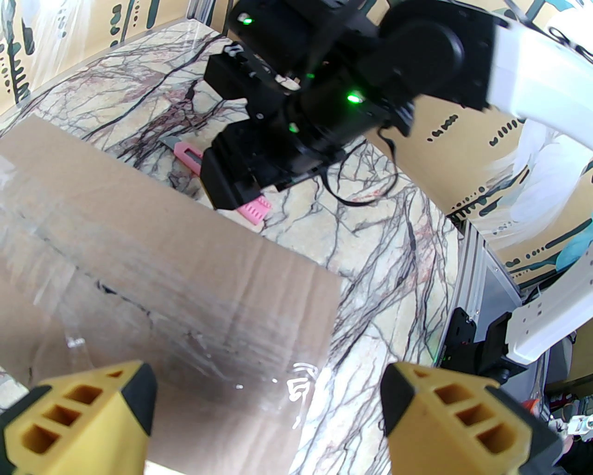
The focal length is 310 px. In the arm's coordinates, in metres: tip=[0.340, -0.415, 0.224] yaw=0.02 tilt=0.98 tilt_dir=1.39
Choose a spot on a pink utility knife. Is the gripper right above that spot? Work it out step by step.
Pink utility knife: pixel (254, 216)
Spot straight below the gripper: (227, 372)
Gap right in the picture ≈ 0.062 m
Gap up in the picture ≈ 0.175 m
Picture right, in the arm's axes = (cos(yaw), sin(yaw)) = (cos(0.02), sin(0.02)) = (1.000, 0.020)
Picture up, in the arm's axes = (-sin(yaw), cos(yaw)) = (-0.020, 1.000)
Move = gap right · picture right + gap up · picture up = 0.062 · (1.000, 0.020) + 0.175 · (-0.020, 1.000) = (0.058, 0.176) m
New position = tip + move = (0.340, -0.415) + (0.058, 0.176) = (0.398, -0.239) m
Length of the move = √(0.058² + 0.176²) = 0.185 m
Lined up (within 0.02 m)? 0.185 ≥ 0.02, so no
